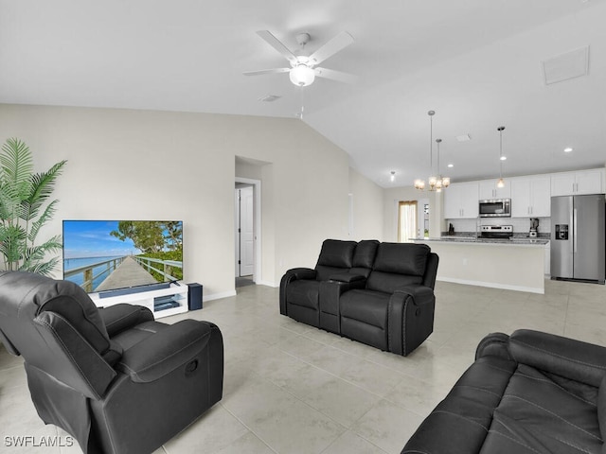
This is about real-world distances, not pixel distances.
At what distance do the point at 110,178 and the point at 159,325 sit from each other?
2604 mm

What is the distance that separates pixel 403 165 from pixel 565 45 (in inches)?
156

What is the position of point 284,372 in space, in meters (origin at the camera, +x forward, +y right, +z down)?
(2.42, -0.15, 1.19)

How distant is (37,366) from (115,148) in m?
3.02

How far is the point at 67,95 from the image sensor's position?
322cm

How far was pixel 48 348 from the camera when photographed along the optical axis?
1.27 metres

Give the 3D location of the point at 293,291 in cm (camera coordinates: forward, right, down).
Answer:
(353, -12, 78)

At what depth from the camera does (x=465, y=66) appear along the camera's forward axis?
3.75 m

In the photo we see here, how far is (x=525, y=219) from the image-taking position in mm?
7078

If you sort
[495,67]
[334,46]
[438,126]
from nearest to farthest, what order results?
[334,46] → [495,67] → [438,126]

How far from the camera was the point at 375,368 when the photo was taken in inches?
97.8

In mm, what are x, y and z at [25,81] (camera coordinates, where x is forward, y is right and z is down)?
(2842, -2678, -1400)

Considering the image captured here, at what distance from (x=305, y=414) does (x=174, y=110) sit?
413 centimetres

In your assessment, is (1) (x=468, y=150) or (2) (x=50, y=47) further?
(1) (x=468, y=150)

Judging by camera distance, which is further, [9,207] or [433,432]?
[9,207]

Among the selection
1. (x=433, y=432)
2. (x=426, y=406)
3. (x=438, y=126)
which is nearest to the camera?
(x=433, y=432)

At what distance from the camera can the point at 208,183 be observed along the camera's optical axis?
457 centimetres

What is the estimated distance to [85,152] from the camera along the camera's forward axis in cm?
360

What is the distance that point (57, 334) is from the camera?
1.16 meters

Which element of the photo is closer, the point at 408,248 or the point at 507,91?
the point at 408,248

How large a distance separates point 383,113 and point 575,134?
10.3 ft

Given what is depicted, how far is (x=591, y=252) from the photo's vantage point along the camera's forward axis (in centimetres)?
590

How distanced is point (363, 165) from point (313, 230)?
8.09 feet
